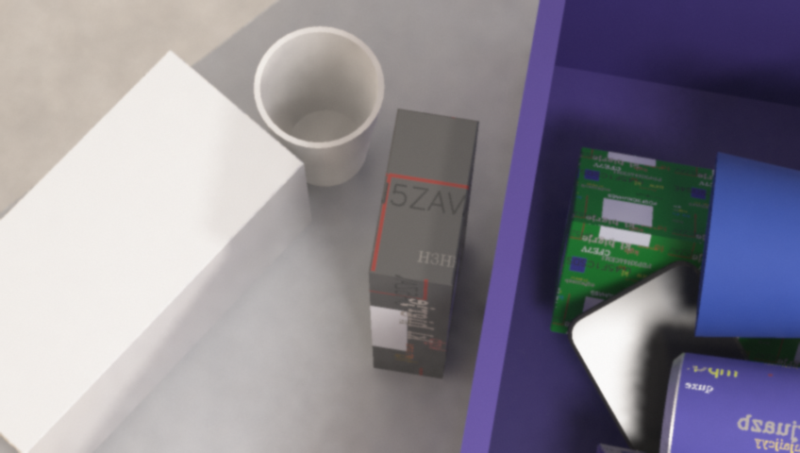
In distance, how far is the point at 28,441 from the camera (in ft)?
3.03

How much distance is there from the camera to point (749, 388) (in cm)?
86.6

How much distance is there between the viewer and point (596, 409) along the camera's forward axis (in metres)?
1.03

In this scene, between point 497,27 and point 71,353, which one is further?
point 497,27

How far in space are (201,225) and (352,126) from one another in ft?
0.49

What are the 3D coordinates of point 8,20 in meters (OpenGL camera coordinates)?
(-0.402, 0.211, -1.937)

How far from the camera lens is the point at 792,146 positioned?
42.17 inches

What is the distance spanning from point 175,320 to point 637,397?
24.0 centimetres

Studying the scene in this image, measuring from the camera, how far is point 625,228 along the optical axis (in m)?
0.95

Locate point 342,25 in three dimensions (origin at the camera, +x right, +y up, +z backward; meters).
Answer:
(-0.033, 0.116, -1.098)

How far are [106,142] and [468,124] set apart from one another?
0.21 metres

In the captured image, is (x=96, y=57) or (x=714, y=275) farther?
(x=96, y=57)

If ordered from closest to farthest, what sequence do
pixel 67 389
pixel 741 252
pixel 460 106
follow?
pixel 741 252 < pixel 67 389 < pixel 460 106

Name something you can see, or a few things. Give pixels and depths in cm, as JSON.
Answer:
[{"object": "cup", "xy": [321, 100], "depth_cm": 106.7}]

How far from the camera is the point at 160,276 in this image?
3.116 feet

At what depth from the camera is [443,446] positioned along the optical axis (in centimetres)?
102.5

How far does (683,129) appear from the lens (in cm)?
107.4

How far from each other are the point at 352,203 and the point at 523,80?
12.3cm
